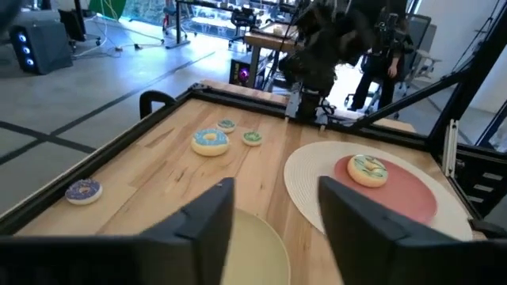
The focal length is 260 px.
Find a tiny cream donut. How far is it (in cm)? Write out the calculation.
Pixel: (367, 170)
Edge pixels: (349, 161), (385, 180)
Size in the image = sqrt((385 - 349)**2 + (180 - 161)**2) = 41 px
Actual size ~ 7.9 cm
Distance from the camera = focal length * actual size / size in the image = 260 * 7.9 / 41 = 50.1 cm
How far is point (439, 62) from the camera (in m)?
3.52
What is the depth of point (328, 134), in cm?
73.4
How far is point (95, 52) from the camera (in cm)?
373.2
